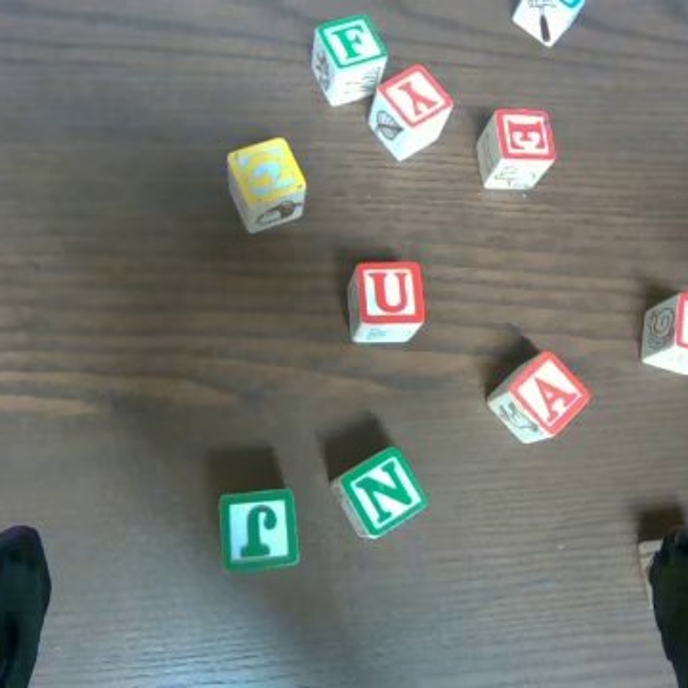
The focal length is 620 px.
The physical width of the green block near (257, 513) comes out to 30 millimeters.
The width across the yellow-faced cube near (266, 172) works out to 35 millimeters.
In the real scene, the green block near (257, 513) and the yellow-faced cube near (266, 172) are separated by 156 millimeters, point to point.
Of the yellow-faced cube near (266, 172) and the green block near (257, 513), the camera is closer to the green block.
